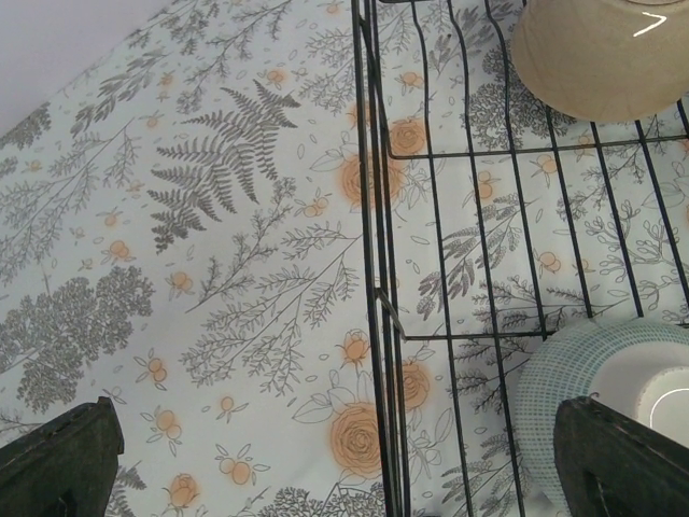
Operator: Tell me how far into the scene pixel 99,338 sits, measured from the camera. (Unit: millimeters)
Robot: about 321 mm
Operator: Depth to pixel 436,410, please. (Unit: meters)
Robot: about 0.280 m
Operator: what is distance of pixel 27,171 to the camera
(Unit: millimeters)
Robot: about 375 mm
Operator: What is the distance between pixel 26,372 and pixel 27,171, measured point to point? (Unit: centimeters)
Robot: about 16.8 cm
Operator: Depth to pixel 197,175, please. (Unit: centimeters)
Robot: about 35.2 cm
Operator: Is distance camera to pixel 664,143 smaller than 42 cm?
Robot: yep
